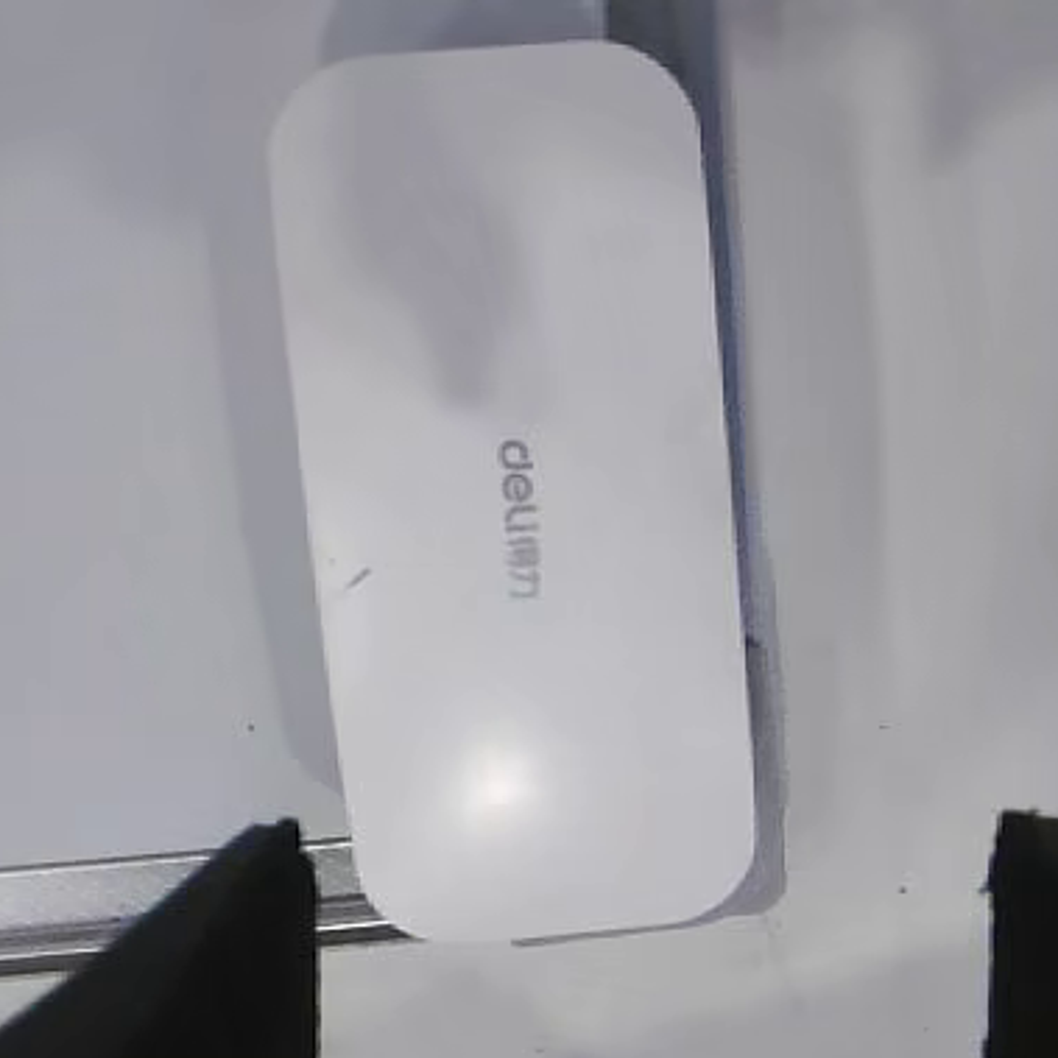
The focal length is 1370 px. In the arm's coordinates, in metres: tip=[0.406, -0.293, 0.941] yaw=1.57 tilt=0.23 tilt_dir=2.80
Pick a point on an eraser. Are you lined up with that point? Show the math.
Eraser: pixel (512, 503)
Spot straight below the gripper: (595, 672)
Error right in the picture ≈ -0.011 m
Error up in the picture ≈ 0.025 m
Picture right, in the arm's axes = (cos(yaw), sin(yaw)) = (cos(1.57), sin(1.57)) = (0.001, 1.000)
Picture up, in the arm's axes = (-sin(yaw), cos(yaw)) = (-1.000, 0.001)
Move = error right · picture right + error up · picture up = -0.011 · (0.001, 1.000) + 0.025 · (-1.000, 0.001) = (-0.025, -0.011) m
New position = tip + move = (0.406, -0.293) + (-0.025, -0.011) = (0.381, -0.304) m
Length of the move = √((-0.025)² + (-0.011)²) = 0.027 m
Lined up (within 0.02 m)? 0.027 ≥ 0.02, so no
